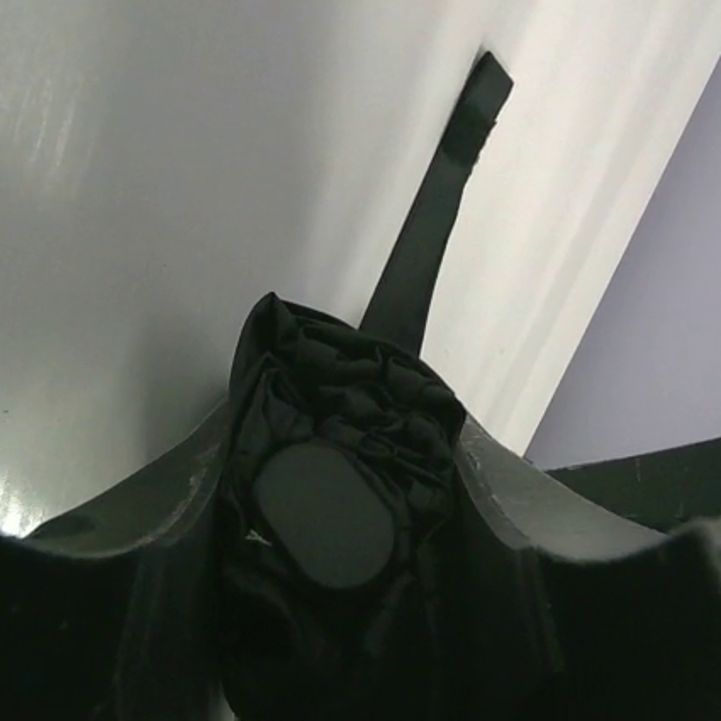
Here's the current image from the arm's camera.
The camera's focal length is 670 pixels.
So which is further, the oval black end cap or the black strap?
the black strap

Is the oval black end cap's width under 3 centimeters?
yes

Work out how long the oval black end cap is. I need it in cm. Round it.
2 centimeters

